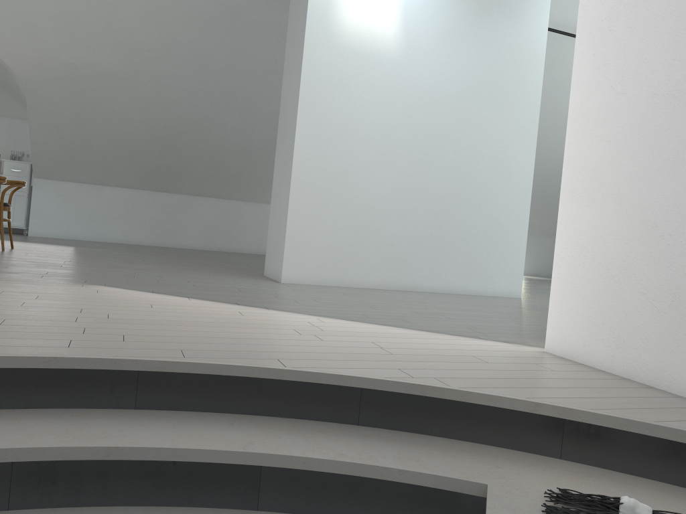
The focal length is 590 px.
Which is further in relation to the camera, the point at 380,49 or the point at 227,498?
the point at 380,49

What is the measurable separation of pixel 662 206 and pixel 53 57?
24.3 feet

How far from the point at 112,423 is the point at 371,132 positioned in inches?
167

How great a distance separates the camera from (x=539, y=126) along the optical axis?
32.1ft

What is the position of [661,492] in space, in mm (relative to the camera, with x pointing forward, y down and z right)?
(1758, 750, 943)

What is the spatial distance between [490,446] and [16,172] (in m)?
9.39

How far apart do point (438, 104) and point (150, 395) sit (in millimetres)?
4602

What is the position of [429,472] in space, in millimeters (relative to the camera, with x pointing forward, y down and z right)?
(1735, 683, 253)

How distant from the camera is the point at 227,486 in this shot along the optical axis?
1757 mm

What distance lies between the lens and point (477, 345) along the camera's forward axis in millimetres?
3036

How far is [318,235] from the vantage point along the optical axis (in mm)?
5542

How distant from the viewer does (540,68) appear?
20.8 ft

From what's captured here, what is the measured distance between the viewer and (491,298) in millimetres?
5930

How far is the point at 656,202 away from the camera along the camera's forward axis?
8.15 feet

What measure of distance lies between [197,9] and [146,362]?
20.2ft

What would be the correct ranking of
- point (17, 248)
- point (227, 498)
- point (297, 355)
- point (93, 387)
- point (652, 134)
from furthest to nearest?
point (17, 248), point (652, 134), point (297, 355), point (93, 387), point (227, 498)

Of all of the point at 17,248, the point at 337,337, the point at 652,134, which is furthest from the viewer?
the point at 17,248

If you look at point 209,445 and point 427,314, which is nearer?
point 209,445

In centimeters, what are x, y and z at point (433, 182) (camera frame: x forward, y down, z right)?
(594, -57, 91)

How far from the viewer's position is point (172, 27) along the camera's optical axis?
736cm

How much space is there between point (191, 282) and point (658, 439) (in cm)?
361

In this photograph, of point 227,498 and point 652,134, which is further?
point 652,134

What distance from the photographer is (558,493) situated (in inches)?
63.3
